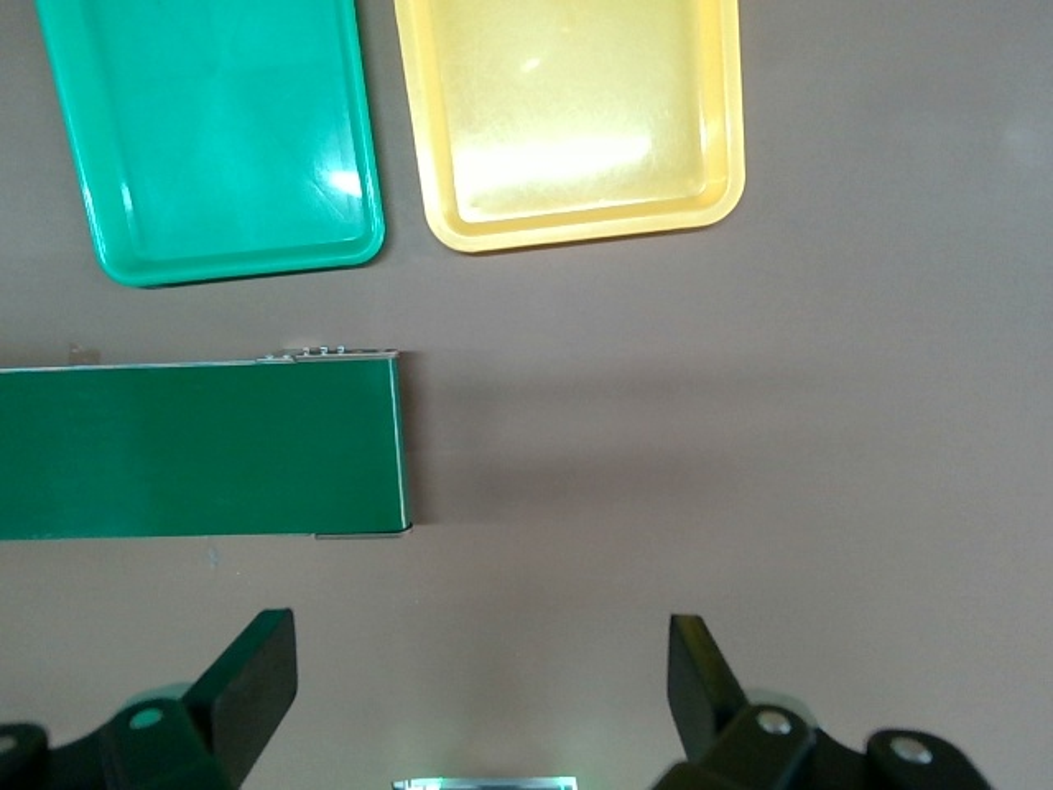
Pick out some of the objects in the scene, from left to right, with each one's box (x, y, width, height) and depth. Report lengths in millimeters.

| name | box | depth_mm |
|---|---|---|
| green plastic tray | [0, 352, 410, 188] | 530 |
| green plastic tray | [38, 0, 347, 286] | 545 |
| yellow plastic tray | [397, 0, 348, 252] | 536 |

